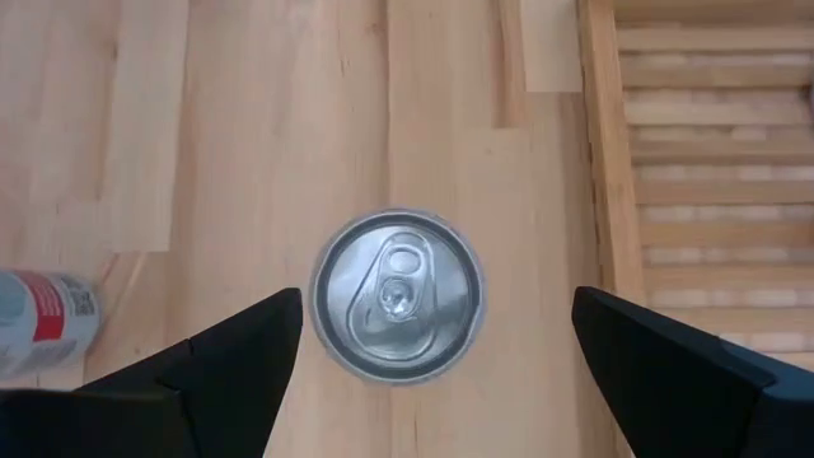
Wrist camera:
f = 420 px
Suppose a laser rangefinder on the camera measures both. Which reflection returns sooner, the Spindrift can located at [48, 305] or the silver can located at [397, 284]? the silver can
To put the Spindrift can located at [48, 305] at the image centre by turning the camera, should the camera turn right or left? left
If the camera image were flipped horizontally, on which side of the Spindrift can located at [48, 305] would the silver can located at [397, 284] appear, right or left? left
